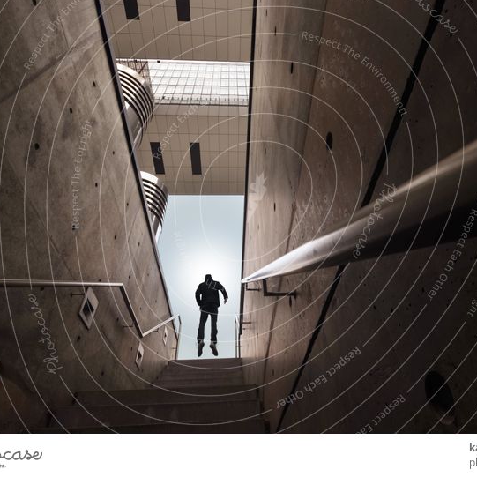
Input: Determine the length of the stair tread near <167, 428>. Say it as you would aloud.
Output: one hundred eighty-seven centimetres
Input: What is the distance between the camera and the staircase? Say it as you would aloud.
Output: three hundred seventy-three centimetres
Input: how far away is the stair tread near <167, 428> from the camera in this shot
Say it as you would aloud.
Output: three hundred thirty-seven centimetres
